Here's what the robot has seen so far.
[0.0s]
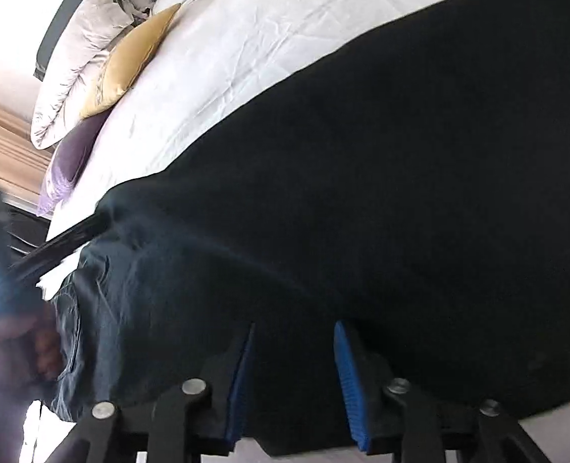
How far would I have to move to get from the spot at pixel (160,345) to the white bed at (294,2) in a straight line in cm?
Roughly 33.7 cm.
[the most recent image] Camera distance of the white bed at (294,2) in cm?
Roughly 26.4 cm.
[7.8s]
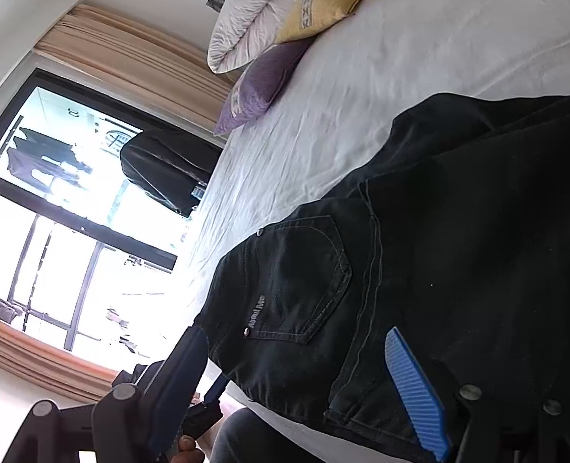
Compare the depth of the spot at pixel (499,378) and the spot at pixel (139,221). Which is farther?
The spot at pixel (139,221).
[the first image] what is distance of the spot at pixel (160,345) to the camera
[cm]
Roughly 17.1 cm.
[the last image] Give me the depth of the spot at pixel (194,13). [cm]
Roughly 205.9 cm.
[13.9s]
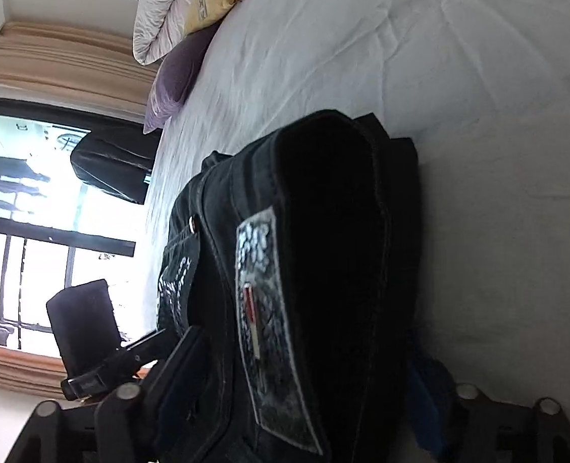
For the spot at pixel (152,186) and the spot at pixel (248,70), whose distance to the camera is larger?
The spot at pixel (152,186).
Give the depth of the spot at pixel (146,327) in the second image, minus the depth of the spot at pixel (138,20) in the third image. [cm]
184.3 cm.
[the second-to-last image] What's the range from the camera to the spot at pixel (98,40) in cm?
Roughly 196.3 cm.
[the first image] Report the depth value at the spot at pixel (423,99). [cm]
Roughly 11.6 cm.
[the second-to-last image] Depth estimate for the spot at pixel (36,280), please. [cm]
Roughly 267.3 cm.
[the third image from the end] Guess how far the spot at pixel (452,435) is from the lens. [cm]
Roughly 5.7 cm.
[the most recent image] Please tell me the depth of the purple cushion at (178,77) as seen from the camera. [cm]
Roughly 91.0 cm.
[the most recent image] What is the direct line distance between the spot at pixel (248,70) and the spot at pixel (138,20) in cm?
Roughly 153.2 cm.
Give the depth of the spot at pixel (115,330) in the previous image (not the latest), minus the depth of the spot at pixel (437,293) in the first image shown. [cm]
293.5 cm.
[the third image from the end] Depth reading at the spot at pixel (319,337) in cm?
Roughly 11.8 cm.
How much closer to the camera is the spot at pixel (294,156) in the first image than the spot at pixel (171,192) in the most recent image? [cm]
54.2 cm.
